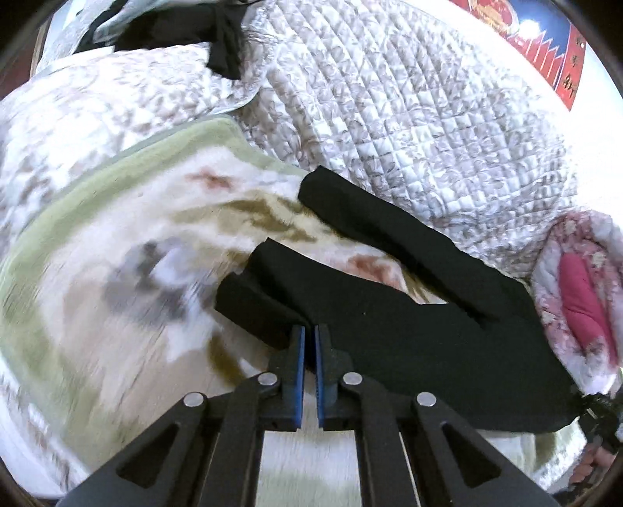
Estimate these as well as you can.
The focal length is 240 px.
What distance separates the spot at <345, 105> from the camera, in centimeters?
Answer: The depth is 36.6 cm.
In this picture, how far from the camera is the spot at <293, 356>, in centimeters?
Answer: Looks like 9.3 cm.
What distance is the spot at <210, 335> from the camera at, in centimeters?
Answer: 15.5 cm from the camera.
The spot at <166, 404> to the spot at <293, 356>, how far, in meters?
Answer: approx 0.093 m
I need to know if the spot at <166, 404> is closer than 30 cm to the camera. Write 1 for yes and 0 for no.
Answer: 1
